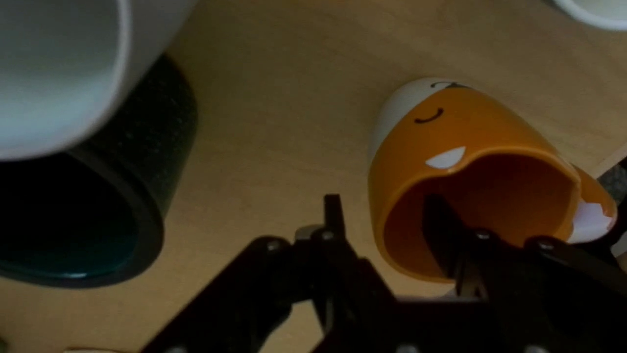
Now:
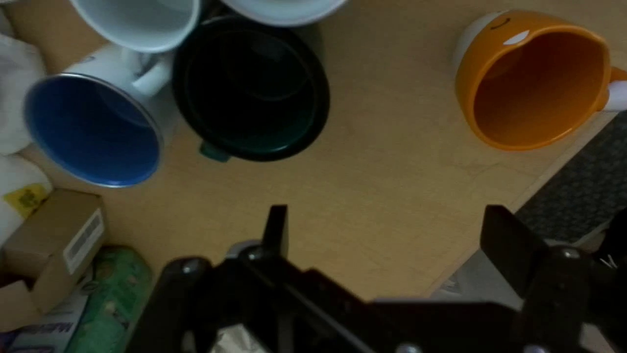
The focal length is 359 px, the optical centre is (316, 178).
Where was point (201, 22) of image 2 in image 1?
out of view
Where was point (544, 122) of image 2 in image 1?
hidden
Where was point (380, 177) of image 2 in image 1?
hidden
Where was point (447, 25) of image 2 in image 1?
[368, 88]
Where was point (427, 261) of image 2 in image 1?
hidden
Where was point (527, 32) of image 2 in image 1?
[463, 151]
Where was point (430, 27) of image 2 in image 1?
[345, 89]
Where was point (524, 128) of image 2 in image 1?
hidden
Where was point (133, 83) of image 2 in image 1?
out of view
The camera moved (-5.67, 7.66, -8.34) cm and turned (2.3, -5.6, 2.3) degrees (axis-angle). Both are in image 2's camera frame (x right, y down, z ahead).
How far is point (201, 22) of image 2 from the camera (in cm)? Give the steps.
Same point in image 1: out of view, so can't triangulate
Depth ≈ 20.8 cm
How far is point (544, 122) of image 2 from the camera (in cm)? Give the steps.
Same point in image 1: hidden, so can't triangulate
Depth ≈ 24.9 cm
